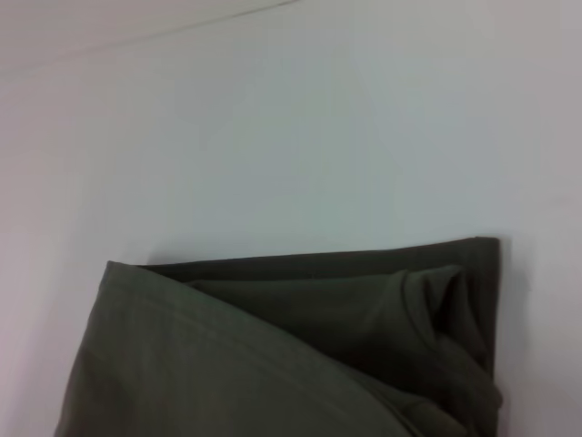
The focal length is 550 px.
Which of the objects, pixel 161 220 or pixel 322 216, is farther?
pixel 161 220

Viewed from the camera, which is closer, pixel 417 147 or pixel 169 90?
pixel 417 147

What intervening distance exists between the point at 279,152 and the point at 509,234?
0.145 metres

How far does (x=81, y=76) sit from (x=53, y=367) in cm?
25.1

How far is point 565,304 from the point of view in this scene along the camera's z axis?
225mm

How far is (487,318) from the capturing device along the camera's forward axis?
0.240 m

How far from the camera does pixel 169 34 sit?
1.430 ft

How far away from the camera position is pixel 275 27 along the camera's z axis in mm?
374

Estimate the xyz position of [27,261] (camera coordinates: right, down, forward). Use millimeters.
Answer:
(-209, 32, 433)

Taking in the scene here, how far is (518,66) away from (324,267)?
139mm

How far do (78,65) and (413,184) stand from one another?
1.152ft

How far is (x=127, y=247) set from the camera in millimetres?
376

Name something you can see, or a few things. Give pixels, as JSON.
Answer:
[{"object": "shirt", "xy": [274, 356]}]

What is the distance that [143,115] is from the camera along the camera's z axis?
42.0 centimetres

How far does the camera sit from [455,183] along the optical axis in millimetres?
269

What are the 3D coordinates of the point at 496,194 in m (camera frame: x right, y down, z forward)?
(0.093, -0.012, 0.257)

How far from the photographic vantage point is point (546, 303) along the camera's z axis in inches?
9.03
